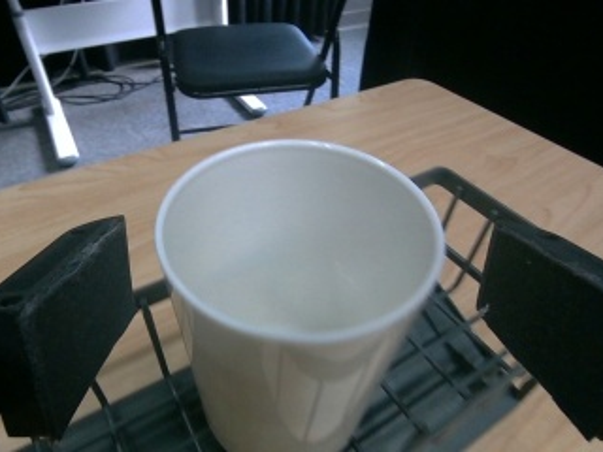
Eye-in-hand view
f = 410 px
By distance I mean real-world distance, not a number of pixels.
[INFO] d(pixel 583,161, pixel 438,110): 148mm.
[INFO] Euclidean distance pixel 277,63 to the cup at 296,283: 906mm.
